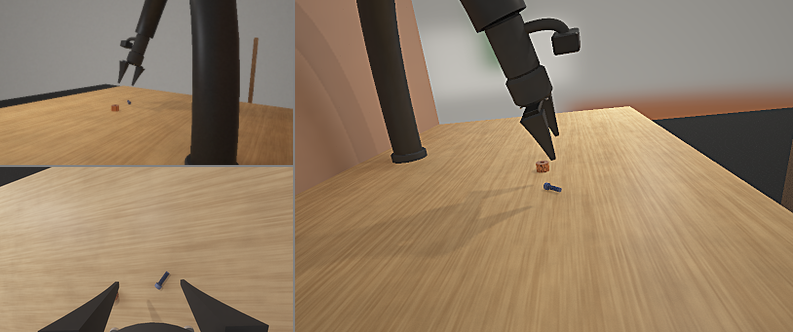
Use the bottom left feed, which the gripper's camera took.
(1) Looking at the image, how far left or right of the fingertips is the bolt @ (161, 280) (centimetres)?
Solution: 2.3 to the right
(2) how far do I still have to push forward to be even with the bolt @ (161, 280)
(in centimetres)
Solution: 5.8
